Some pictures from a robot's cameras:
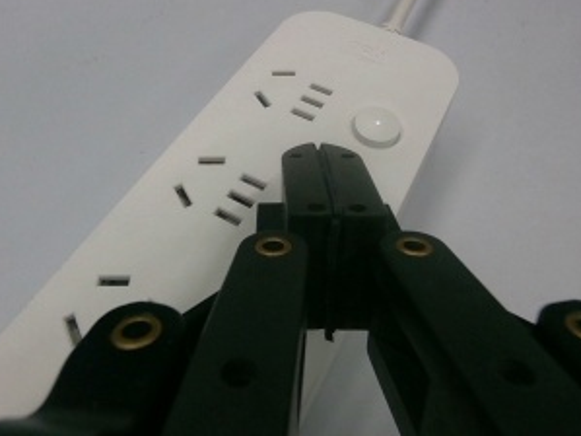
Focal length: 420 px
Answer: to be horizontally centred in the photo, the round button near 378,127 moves left.
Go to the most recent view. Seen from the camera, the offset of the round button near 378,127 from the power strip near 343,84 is 0.9 cm to the right, 1.7 cm down and 1.3 cm back.
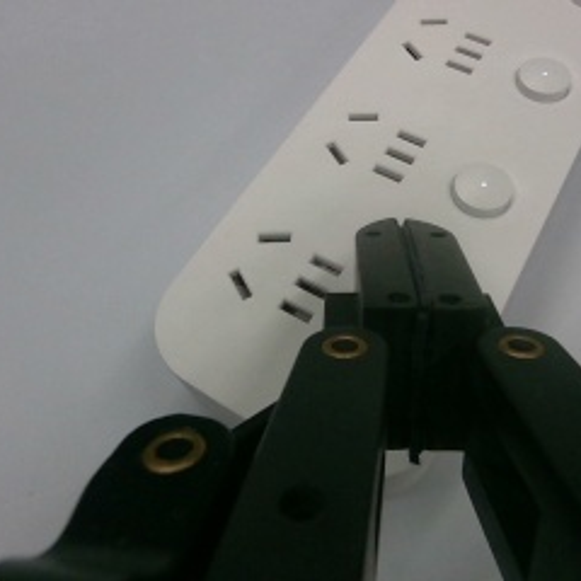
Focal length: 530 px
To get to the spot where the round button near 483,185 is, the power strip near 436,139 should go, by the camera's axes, 1.0 cm to the right, 1.4 cm down and 0.8 cm back.
